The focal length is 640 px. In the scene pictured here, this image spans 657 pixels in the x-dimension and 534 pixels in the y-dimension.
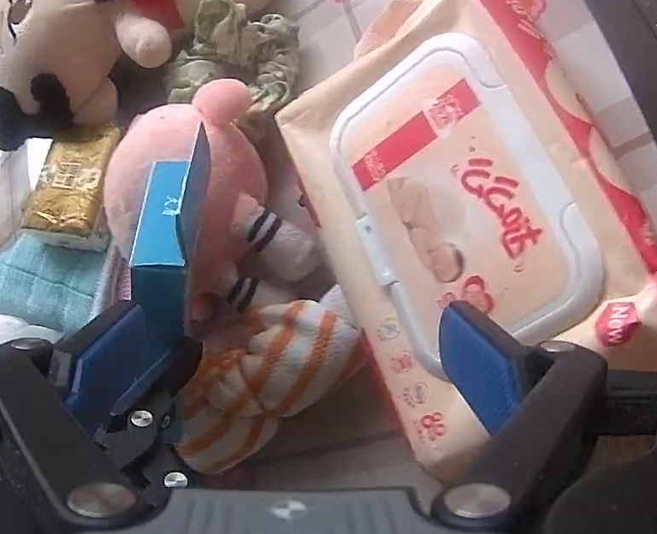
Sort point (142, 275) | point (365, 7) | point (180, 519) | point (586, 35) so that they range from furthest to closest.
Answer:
point (365, 7) > point (586, 35) > point (142, 275) > point (180, 519)

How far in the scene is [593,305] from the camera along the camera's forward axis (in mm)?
183

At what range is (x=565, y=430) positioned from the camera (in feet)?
0.250

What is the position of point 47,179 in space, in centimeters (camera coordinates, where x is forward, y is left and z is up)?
(36.8, 17.3, 5.1)

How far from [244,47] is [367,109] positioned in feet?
0.361

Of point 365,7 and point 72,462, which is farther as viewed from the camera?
point 365,7

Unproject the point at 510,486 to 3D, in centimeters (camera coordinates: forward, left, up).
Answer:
(6.6, -2.0, -2.4)

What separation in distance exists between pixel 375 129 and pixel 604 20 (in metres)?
0.109

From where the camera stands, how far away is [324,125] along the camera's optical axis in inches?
10.12

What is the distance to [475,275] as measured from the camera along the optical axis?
0.207 m

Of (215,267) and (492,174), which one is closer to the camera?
(492,174)

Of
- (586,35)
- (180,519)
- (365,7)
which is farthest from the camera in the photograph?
(365,7)

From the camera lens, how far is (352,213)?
0.242 metres

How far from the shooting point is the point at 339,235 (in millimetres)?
244

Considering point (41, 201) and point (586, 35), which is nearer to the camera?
point (586, 35)

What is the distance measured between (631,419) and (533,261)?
4.37 inches

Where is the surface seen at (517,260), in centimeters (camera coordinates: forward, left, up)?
(19.8, -5.9, 0.1)

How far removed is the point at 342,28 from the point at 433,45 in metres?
0.105

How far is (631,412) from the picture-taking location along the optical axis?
88 mm

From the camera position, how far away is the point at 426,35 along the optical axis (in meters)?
0.228

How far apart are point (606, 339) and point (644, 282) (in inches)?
0.79

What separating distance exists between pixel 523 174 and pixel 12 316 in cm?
32.1

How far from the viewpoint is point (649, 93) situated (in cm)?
22.3
